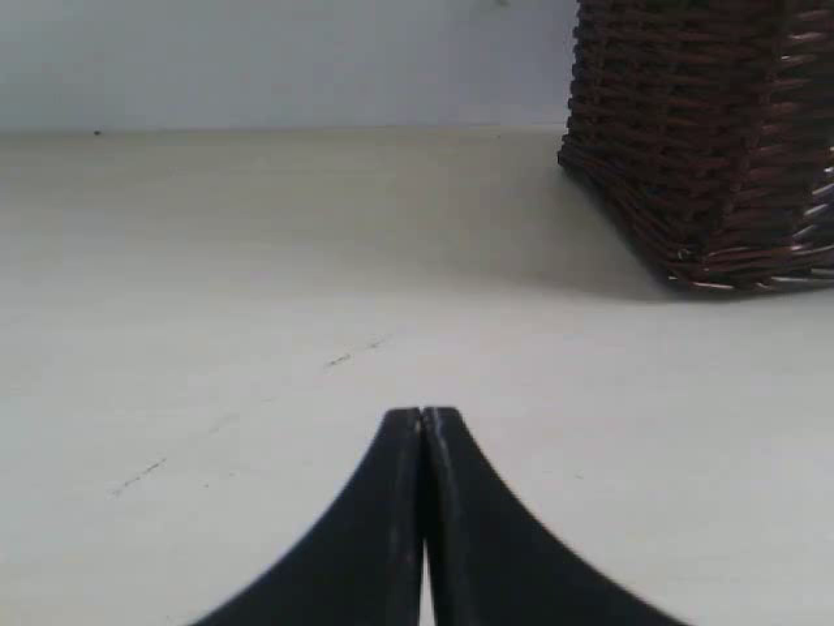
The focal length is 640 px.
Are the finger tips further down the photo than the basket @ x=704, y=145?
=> yes
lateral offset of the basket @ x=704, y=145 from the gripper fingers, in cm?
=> right 17.5 cm
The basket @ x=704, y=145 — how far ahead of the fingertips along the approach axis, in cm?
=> roughly 30.0 cm
